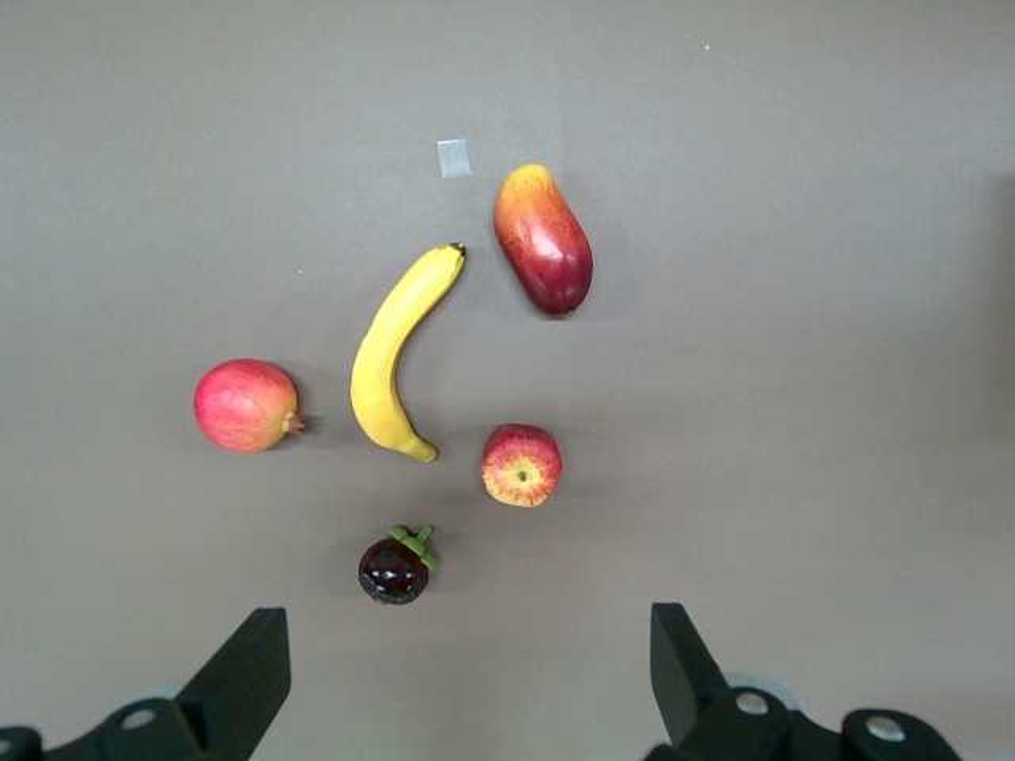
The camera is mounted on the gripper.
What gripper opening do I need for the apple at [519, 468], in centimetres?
About 6.3 centimetres.
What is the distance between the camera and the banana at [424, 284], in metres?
About 0.493 metres.
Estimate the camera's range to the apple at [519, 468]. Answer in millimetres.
About 498 millimetres.
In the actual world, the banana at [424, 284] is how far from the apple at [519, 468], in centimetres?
About 16.7 centimetres.
